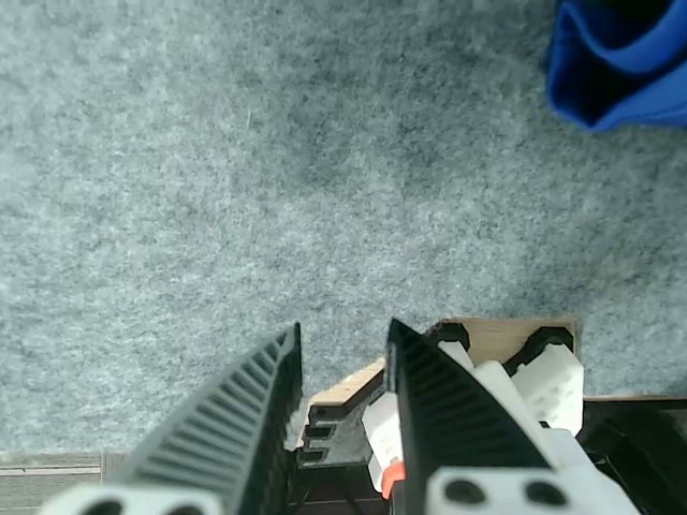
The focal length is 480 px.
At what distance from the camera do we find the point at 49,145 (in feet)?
0.434

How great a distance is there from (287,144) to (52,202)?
0.229 feet

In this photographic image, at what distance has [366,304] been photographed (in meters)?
0.186

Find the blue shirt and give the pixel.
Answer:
(617,59)

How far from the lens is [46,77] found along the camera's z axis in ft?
0.404

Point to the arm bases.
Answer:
(494, 398)

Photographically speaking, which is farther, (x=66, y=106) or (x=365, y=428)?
(x=365, y=428)

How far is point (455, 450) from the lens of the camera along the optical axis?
0.085 metres

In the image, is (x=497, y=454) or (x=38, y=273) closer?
(x=497, y=454)

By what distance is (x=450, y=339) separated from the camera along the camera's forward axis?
207mm

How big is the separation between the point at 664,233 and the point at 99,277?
8.52 inches

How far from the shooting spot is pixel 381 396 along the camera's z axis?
0.215 meters

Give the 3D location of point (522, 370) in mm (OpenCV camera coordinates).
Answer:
(84, 52, 227)

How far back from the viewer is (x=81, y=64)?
123 mm

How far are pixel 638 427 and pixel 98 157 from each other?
0.296 meters

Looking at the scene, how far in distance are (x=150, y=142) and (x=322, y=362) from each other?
0.108 m

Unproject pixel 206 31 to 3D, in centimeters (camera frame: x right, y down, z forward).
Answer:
(-3.5, -5.9, 12.5)

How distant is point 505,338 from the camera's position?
221mm

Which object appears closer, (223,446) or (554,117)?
(223,446)
